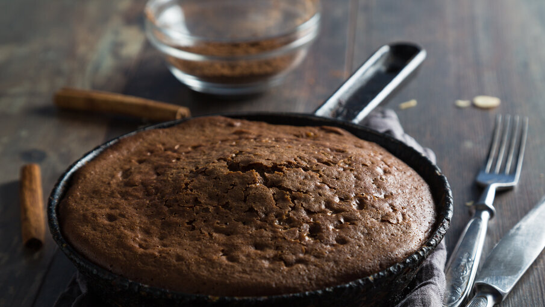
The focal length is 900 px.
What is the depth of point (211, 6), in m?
0.704
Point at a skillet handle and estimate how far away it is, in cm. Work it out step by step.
Pixel: (373, 82)
Edges: (322, 116), (420, 46)
Apparent size = √((420 − 322)² + (116 − 46)²) = 120 px
Real size ≈ 7.3 cm
Depth = focal length × real size ÷ apparent size = 900 × 7.3 ÷ 120 = 54.8 cm
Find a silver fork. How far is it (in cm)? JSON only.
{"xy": [477, 225], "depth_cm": 47.6}
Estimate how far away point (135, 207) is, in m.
0.429
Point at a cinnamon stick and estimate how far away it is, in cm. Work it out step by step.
Pixel: (118, 105)
Edges: (54, 95), (189, 114)
Apparent size = √((189 − 54)² + (114 − 95)²) = 136 px
Real size ≈ 9.4 cm
Depth = focal length × real size ÷ apparent size = 900 × 9.4 ÷ 136 = 62.2 cm
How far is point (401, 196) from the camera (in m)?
0.436
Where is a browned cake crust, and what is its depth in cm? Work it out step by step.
Pixel: (246, 207)
Edges: (59, 210), (432, 207)
Apparent size = √((432 − 59)² + (210 − 207)²) = 373 px
Real size ≈ 17.6 cm
Depth = focal length × real size ÷ apparent size = 900 × 17.6 ÷ 373 = 42.5 cm
